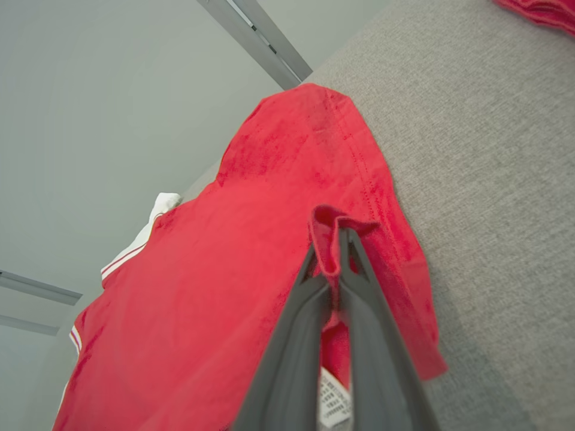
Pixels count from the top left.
**What is the depth value of the point at (483, 127) in centimetres?**
Somewhere near 13.7 centimeters.

**What is the depth value of the point at (7, 102) in centimetres?**
Somewhere near 61.4 centimeters.

**What is the depth value of the point at (239, 297) in centimetres?**
Somewhere near 20.1 centimeters.

**What is the depth value of the point at (423, 29) in centimetres?**
Somewhere near 21.4 centimeters.

**What is the depth value of the point at (135, 263) in centimetres?**
Somewhere near 36.9 centimeters.

